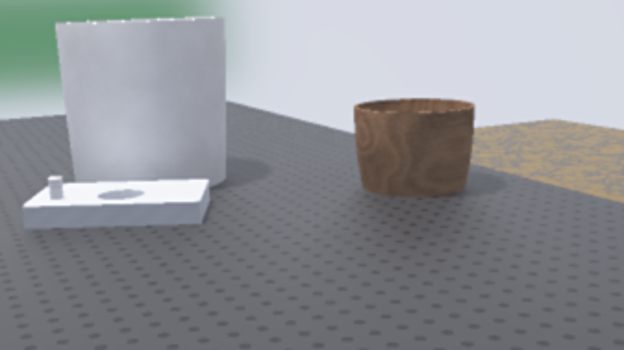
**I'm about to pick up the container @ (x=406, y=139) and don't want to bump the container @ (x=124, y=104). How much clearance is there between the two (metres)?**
0.085 meters

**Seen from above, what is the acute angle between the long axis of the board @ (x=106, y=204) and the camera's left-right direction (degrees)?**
2°

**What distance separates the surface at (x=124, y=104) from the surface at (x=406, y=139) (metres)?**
0.167 meters

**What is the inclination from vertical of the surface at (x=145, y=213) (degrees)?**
0°

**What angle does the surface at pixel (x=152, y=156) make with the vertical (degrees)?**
3°

